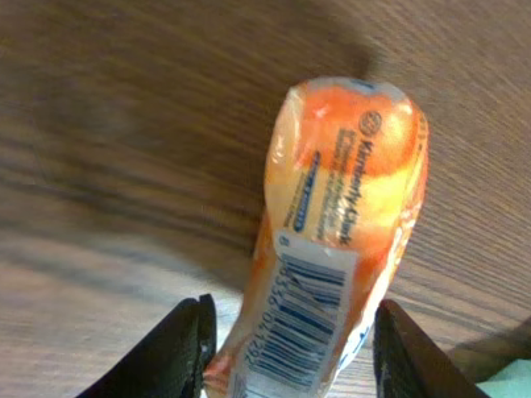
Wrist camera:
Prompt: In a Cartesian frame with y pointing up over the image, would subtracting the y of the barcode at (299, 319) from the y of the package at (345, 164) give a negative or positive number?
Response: positive

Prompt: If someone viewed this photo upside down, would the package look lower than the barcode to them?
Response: yes

